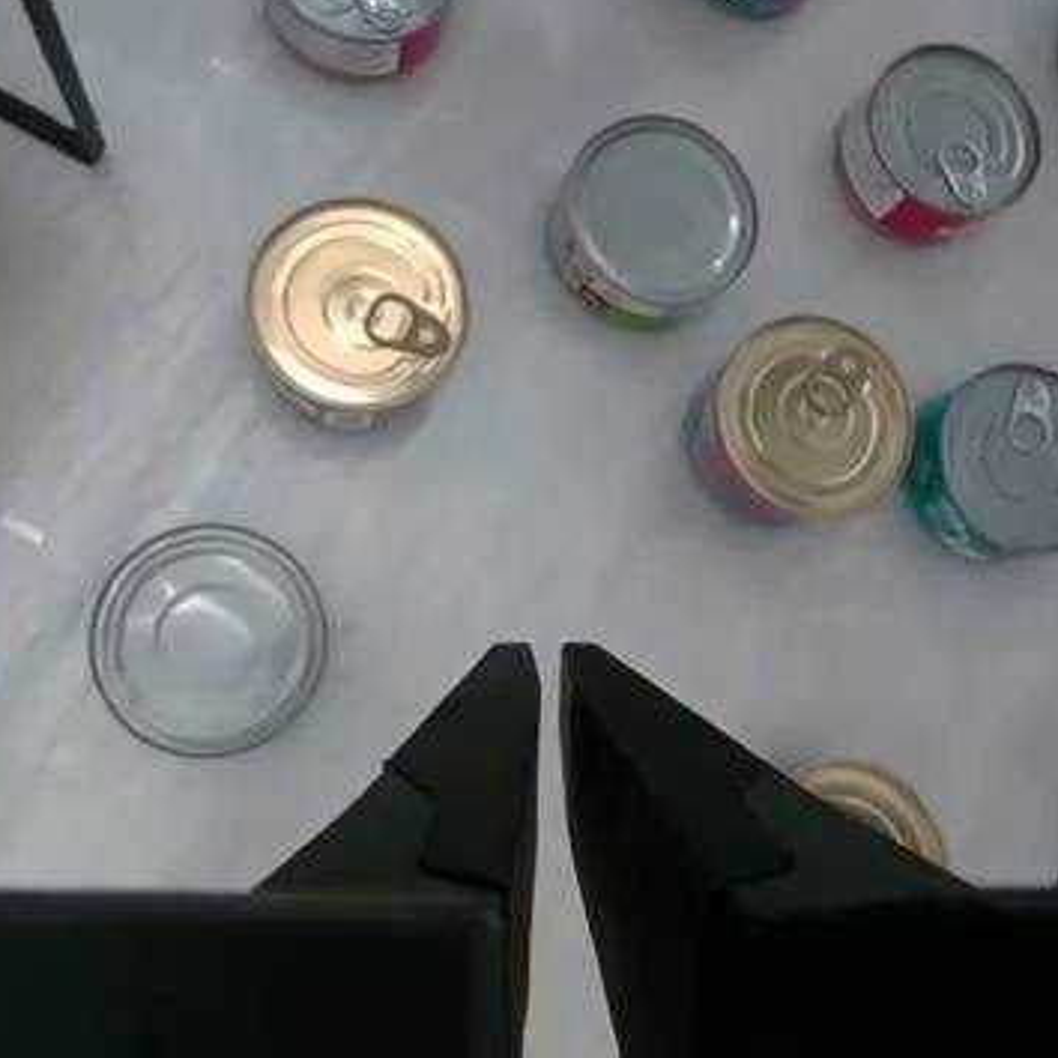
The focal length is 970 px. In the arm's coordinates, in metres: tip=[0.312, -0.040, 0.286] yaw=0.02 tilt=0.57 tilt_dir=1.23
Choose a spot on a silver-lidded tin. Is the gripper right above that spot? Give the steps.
Silver-lidded tin: pixel (653, 216)
Spot straight below the gripper: (316, 708)
Offset right in the image ≈ 0.135 m
Offset up in the image ≈ 0.204 m
Image right, in the arm's axes = (cos(yaw), sin(yaw)) = (cos(0.02), sin(0.02)) = (1.000, 0.020)
Image up, in the arm's axes = (-sin(yaw), cos(yaw)) = (-0.020, 1.000)
Move = offset right · image right + offset up · image up = 0.135 · (1.000, 0.020) + 0.204 · (-0.020, 1.000) = (0.131, 0.207) m
Target = tip + move = (0.312, -0.040) + (0.131, 0.207) = (0.443, 0.167) m
Length of the move = √(0.131² + 0.207²) = 0.245 m
Lined up (within 0.02 m)? 0.245 ≥ 0.02, so no
